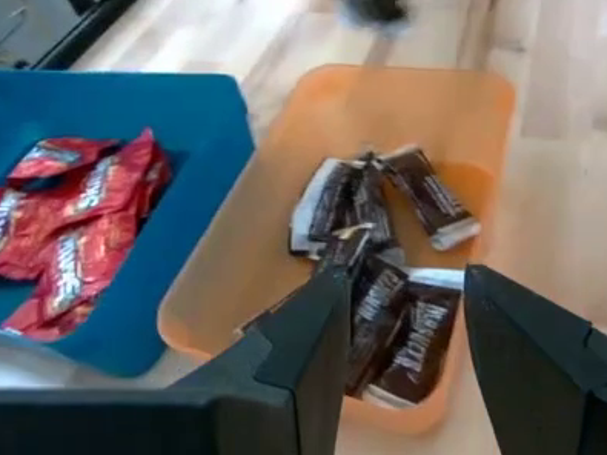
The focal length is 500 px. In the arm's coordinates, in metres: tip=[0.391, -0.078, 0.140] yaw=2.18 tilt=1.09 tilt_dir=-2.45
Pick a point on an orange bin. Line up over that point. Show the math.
Orange bin: at (360, 108)
Going straight down, the gripper lands at: (430, 421)
Offset right in the picture ≈ -0.028 m
Offset up in the picture ≈ 0.195 m
Picture right, in the arm's axes = (cos(yaw), sin(yaw)) = (cos(2.18), sin(2.18)) = (-0.572, 0.820)
Picture up, in the arm's axes = (-sin(yaw), cos(yaw)) = (-0.820, -0.572)
Move = offset right * picture right + offset up * picture up = -0.028 * (-0.572, 0.820) + 0.195 * (-0.820, -0.572) = (-0.144, -0.135) m
Goal = tip + move = (0.391, -0.078) + (-0.144, -0.135) = (0.247, -0.213) m
Length of the move = sqrt((-0.144)^2 + (-0.135)^2) = 0.197 m
Already lined up (within 0.02 m)? 0.197 >= 0.02, so no
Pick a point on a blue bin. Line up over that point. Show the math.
Blue bin: at (11, 108)
Going straight down, the gripper lands at: (430, 421)
Offset right in the picture ≈ -0.324 m
Offset up in the picture ≈ 0.270 m
Picture right, in the arm's axes = (cos(yaw), sin(yaw)) = (cos(2.18), sin(2.18)) = (-0.572, 0.820)
Picture up, in the arm's axes = (-sin(yaw), cos(yaw)) = (-0.820, -0.572)
Move = offset right * picture right + offset up * picture up = -0.324 * (-0.572, 0.820) + 0.270 * (-0.820, -0.572) = (-0.036, -0.420) m
Goal = tip + move = (0.391, -0.078) + (-0.036, -0.420) = (0.355, -0.498) m
Length of the move = sqrt((-0.036)^2 + (-0.420)^2) = 0.422 m
Already lined up (within 0.02 m)? 0.422 >= 0.02, so no
